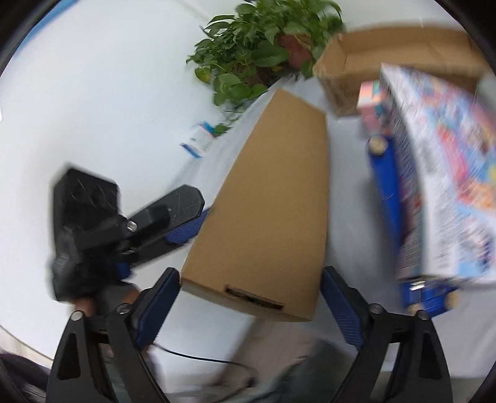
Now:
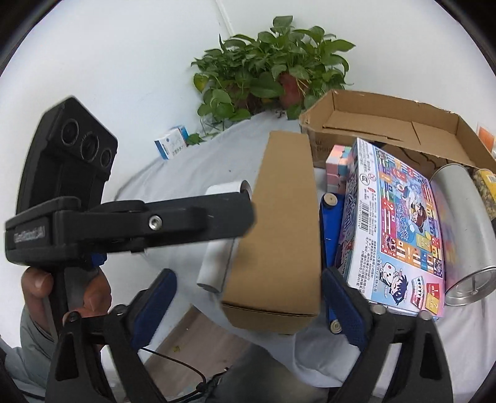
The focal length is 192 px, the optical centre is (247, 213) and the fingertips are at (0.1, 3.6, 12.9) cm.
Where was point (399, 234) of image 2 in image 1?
[470, 171]
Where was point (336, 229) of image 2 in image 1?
[393, 184]
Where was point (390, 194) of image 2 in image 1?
[444, 121]
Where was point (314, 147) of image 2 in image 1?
[340, 95]
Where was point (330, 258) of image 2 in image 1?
[395, 225]
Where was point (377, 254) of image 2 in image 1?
[454, 205]
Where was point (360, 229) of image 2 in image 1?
[425, 175]
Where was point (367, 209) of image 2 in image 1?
[425, 146]
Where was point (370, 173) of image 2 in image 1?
[411, 101]
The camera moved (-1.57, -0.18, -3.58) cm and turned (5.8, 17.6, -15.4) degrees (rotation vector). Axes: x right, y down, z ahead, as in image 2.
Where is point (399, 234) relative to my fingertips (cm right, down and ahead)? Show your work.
In image 1: (470, 171)
Lens distortion: too large to triangulate
Depth by eye ~ 12.2 cm
Right of the camera ~ 12.7 cm
Down from the camera ~ 1.7 cm
From the fingertips = (right, down, depth) - fingertips = (12.7, 1.7, 12.2) - (0.1, 3.6, 12.9) = (12.6, -1.9, -0.7) cm
Is that point where the fingertips would close? no
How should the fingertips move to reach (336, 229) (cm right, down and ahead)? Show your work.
In image 1: (393, 184)
Lens distortion: too large to triangulate
Depth by eye ~ 17.4 cm
Right of the camera ~ 8.7 cm
Down from the camera ~ 1.6 cm
From the fingertips = (right, down, depth) - fingertips = (8.7, 1.6, 17.4) - (0.1, 3.6, 12.9) = (8.6, -2.0, 4.5) cm
Is that point where the fingertips would close? no
